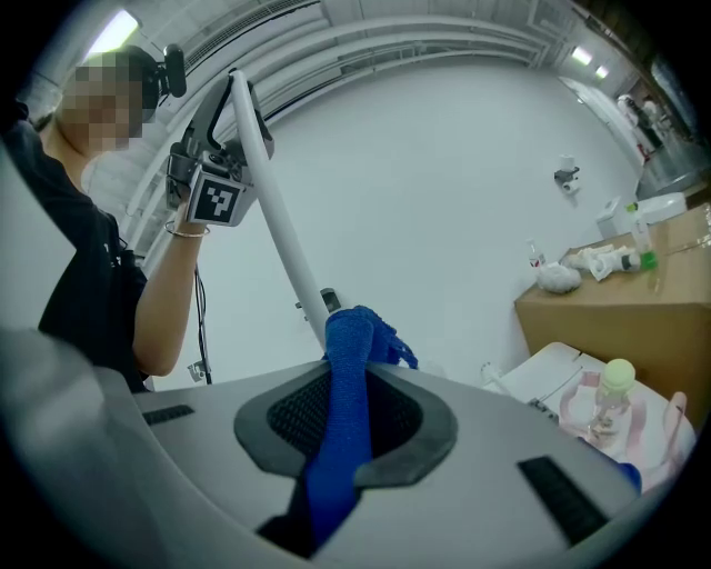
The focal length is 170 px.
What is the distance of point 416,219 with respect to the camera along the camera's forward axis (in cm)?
74.9

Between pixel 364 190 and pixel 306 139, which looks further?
pixel 306 139

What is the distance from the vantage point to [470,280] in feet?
2.18

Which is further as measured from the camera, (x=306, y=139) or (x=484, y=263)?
(x=306, y=139)

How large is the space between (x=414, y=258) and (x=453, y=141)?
792 mm

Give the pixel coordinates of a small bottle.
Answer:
(614, 383)

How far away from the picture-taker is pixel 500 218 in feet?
2.13

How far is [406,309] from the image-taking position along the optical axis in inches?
28.31

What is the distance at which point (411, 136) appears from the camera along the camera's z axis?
0.80 m

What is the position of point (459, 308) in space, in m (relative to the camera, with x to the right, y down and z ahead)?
(0.475, 0.123, 0.666)

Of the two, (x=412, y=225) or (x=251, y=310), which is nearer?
(x=412, y=225)

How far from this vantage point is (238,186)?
0.15 meters

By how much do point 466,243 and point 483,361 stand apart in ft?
1.82

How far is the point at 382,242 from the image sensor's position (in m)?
0.78

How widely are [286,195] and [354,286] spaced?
2.355ft

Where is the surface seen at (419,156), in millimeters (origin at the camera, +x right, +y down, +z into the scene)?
(375, -695, 775)

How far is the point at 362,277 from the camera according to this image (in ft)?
2.55

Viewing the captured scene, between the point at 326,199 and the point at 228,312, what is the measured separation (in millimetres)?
950
